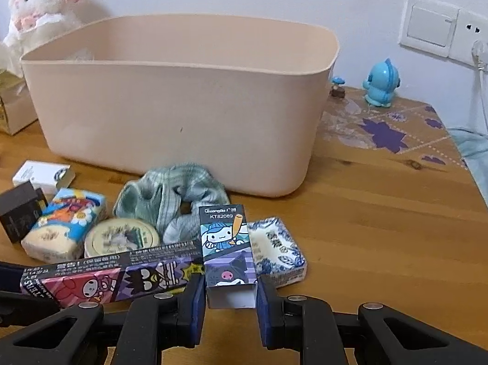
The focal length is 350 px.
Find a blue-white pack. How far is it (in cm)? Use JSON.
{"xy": [276, 249], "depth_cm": 22.5}
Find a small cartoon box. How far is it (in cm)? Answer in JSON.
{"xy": [228, 253], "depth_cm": 14.4}
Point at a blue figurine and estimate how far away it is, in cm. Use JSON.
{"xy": [380, 83], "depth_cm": 43.8}
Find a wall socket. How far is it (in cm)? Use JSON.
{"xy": [473, 37], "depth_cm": 39.8}
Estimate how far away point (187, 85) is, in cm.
22.7
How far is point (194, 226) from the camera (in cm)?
24.0
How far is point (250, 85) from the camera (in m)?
0.218
